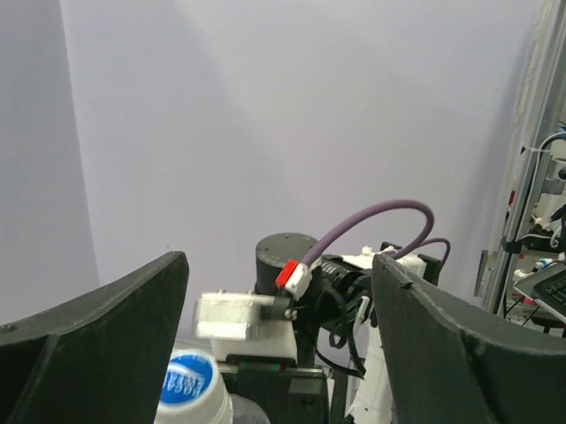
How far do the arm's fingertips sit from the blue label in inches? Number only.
2.5
